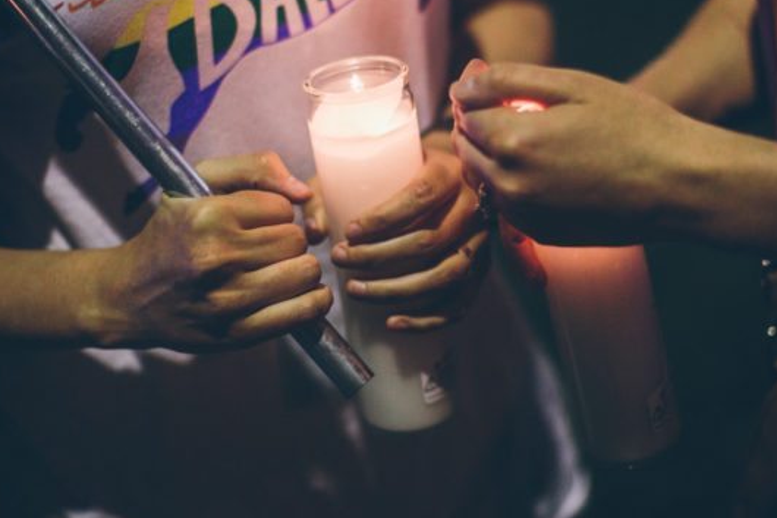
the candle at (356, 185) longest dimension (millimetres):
200
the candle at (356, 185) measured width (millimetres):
55
